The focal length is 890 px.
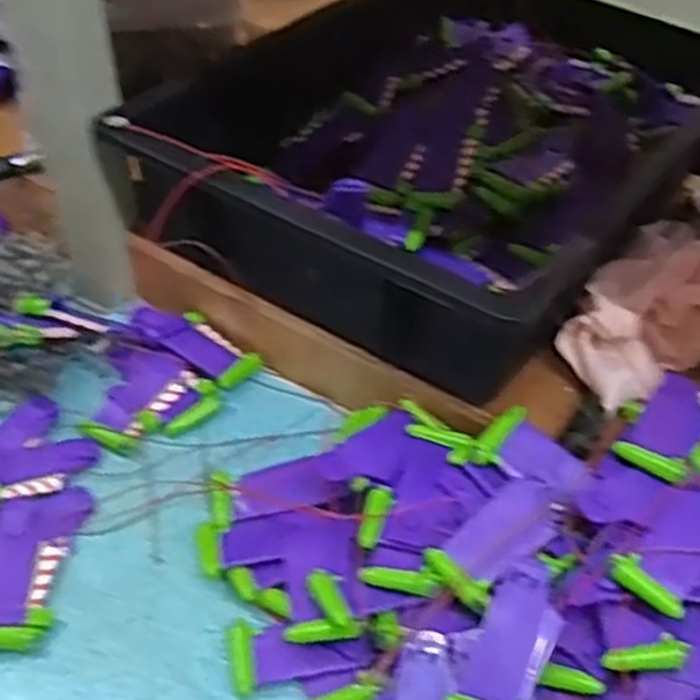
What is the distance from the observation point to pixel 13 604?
49.7cm

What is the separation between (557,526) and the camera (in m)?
0.471

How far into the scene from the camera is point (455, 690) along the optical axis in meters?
0.437

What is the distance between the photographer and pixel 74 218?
65.8 centimetres

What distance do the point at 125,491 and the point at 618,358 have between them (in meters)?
0.312

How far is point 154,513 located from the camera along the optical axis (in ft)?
1.782

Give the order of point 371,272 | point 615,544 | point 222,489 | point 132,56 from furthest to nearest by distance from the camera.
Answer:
point 132,56 → point 222,489 → point 371,272 → point 615,544

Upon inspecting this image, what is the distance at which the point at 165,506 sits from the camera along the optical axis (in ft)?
1.793

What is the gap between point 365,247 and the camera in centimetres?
49.5

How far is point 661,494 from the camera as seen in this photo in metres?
0.468

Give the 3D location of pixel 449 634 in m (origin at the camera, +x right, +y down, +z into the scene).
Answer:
(0.052, 0.148, 0.452)

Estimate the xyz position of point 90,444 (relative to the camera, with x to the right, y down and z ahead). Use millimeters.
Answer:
(-163, 61, 580)

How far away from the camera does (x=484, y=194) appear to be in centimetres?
63.3

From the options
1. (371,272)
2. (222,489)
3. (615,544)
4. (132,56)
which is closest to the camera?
(615,544)

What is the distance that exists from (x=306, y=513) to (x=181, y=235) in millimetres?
192

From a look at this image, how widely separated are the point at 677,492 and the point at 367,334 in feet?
0.662

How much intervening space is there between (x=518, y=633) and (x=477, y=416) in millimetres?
144

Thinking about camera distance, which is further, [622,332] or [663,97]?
[663,97]

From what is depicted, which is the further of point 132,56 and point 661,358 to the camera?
point 132,56

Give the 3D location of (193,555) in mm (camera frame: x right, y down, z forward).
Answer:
(-90, 119, 519)

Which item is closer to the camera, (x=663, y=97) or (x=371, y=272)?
(x=371, y=272)

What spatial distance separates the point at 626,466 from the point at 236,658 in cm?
23.9

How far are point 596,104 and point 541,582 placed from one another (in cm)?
40.7
